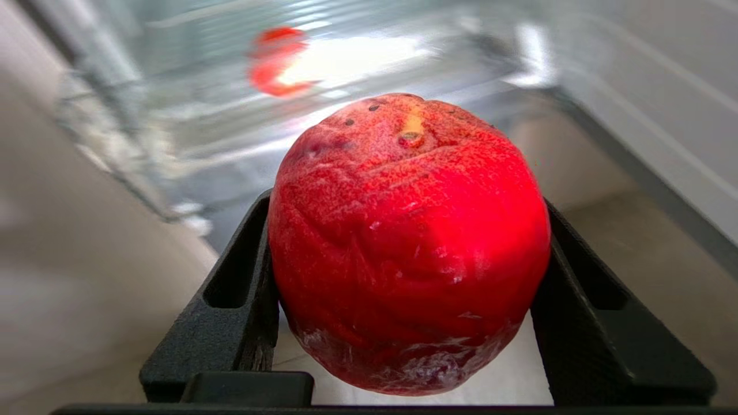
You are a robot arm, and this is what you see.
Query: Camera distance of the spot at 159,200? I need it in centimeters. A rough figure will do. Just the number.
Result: 37
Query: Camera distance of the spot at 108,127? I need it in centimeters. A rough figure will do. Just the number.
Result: 35
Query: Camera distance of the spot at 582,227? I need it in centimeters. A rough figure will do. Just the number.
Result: 122
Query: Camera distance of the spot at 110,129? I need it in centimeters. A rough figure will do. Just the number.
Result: 35
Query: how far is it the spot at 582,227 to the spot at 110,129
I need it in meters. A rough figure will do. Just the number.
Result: 1.29
